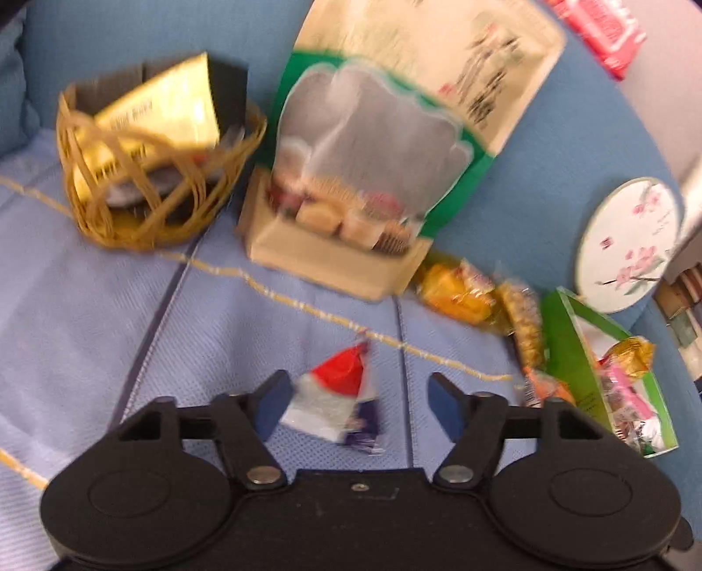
The wicker basket at 145,175 appears at a camera distance of 0.127 metres.
From the viewpoint of this photo, the tall snack pouch at 373,167 is 0.192 metres away.
Checking the blue cloth at 131,307 against the spot at 437,316, the one with less depth is the blue cloth at 131,307.
The spot at 463,496 sits 0.055 metres from the camera.
Seen from the camera, the spot at 308,149 lies at a depth of 0.183 metres.
Relative to the camera, the spot at 454,121 is deeper than the spot at 169,111 by 0.071 metres.
Of the spot at 586,151 and the spot at 174,276, the one with the larger depth is the spot at 586,151.
